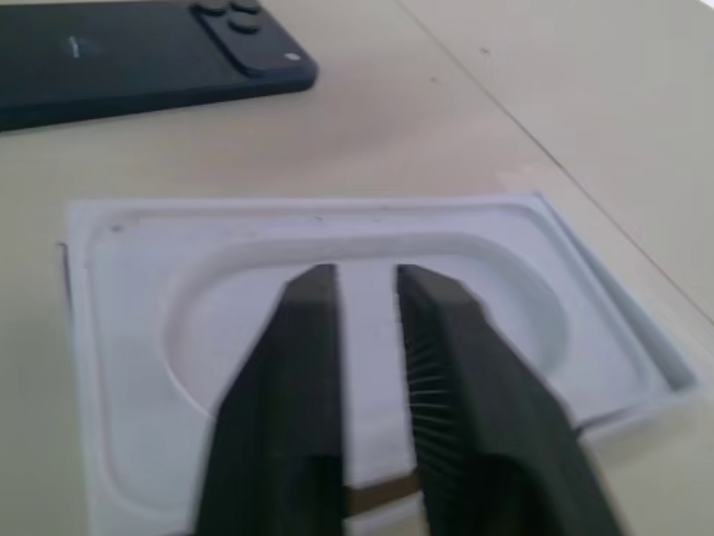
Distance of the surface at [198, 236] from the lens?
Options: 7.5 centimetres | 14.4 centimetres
14.4 centimetres
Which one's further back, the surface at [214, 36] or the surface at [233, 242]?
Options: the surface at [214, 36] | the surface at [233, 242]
the surface at [214, 36]
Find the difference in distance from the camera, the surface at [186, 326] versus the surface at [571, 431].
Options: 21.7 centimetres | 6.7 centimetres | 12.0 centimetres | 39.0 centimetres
6.7 centimetres
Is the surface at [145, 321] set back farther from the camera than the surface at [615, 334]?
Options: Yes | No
No
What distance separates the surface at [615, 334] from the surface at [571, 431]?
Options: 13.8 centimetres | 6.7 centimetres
13.8 centimetres
